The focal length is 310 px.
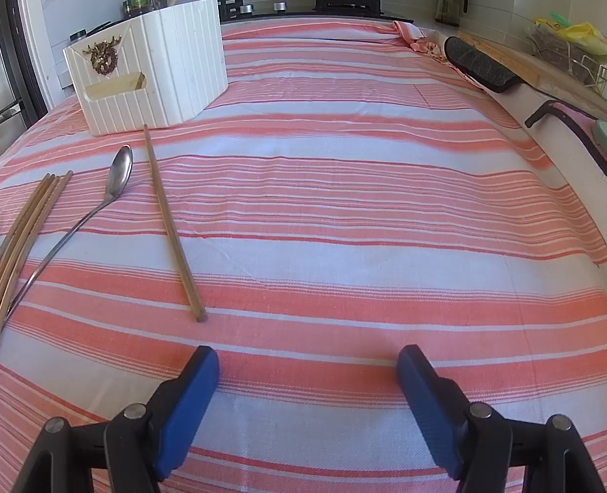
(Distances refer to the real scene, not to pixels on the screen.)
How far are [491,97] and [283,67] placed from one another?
0.290 meters

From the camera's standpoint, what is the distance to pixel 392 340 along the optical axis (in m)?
0.119

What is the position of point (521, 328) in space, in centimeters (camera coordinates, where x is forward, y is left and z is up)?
(11.5, -10.5, -3.8)

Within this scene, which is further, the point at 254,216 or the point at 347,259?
the point at 254,216

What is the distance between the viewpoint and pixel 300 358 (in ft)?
0.379

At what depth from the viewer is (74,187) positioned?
21.4cm

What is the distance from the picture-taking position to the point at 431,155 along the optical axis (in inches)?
8.32

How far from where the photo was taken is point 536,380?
3.80 inches

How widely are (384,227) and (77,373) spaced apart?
178 millimetres

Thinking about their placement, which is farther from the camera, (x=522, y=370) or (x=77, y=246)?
(x=77, y=246)

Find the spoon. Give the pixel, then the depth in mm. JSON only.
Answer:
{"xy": [120, 170], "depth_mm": 188}

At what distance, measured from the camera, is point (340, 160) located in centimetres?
20.7

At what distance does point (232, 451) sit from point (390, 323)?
83 mm

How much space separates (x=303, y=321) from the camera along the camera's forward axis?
0.417ft

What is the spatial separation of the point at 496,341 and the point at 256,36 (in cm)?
66.3

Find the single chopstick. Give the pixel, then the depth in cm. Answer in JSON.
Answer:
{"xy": [169, 223], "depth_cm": 17.0}

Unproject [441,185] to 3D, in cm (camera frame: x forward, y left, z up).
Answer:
(18.7, -9.2, 4.2)

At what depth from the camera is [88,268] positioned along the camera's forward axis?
0.150m

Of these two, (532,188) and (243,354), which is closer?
(243,354)
